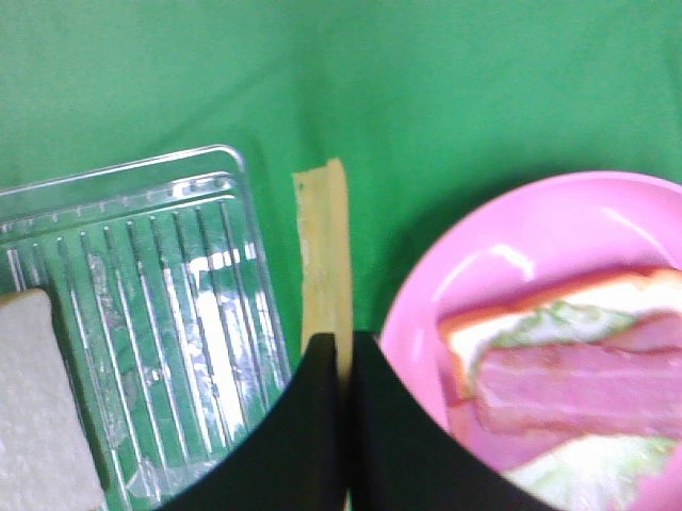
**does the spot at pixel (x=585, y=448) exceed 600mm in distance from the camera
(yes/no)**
No.

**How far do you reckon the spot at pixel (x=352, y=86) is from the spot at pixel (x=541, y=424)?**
185mm.

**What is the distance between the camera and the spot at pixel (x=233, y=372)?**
263mm.

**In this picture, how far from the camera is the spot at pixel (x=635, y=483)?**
266mm.

